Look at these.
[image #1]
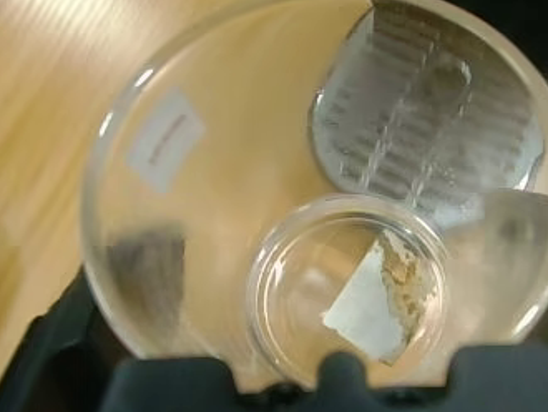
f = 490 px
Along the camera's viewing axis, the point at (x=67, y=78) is 9.9 inches out.
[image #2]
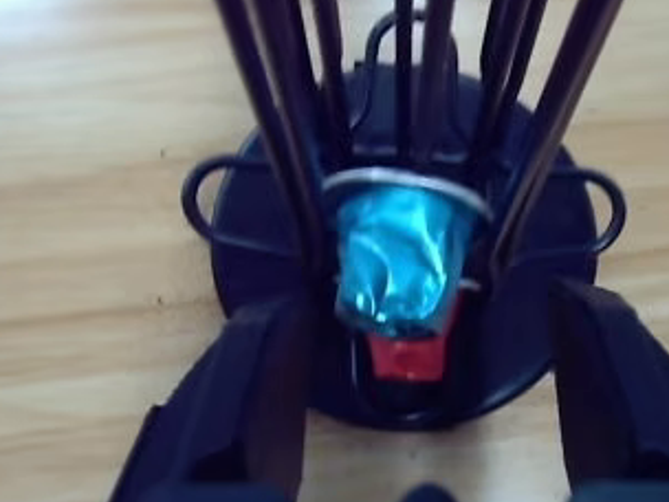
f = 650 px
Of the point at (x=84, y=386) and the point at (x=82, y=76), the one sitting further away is the point at (x=82, y=76).
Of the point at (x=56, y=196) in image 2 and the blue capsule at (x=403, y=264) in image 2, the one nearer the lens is the blue capsule at (x=403, y=264) in image 2.
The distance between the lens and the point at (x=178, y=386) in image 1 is 2.2 inches.
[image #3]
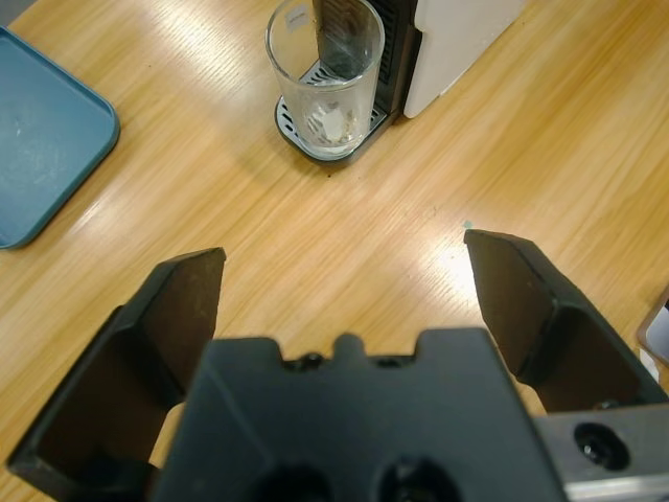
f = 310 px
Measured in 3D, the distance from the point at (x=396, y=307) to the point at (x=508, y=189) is 6.0 inches.
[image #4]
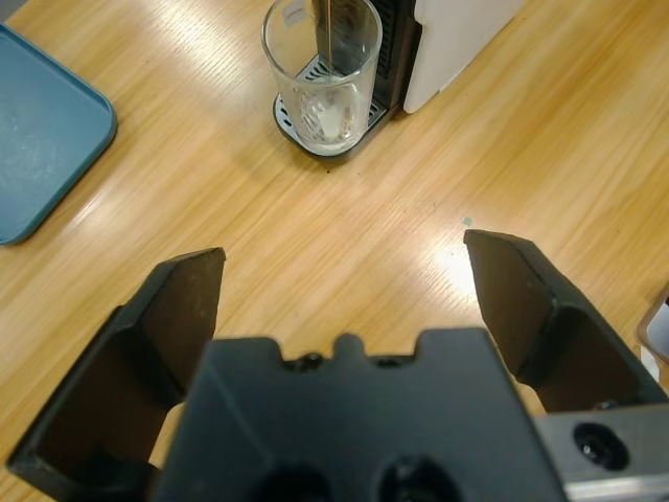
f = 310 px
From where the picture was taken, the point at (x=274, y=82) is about 11.9 inches away.
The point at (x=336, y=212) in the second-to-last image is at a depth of 11.2 inches.
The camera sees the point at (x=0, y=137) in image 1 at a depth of 9.8 inches.
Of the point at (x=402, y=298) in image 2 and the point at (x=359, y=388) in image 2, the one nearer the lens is the point at (x=402, y=298) in image 2.
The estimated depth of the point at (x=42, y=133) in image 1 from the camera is 9.6 inches.
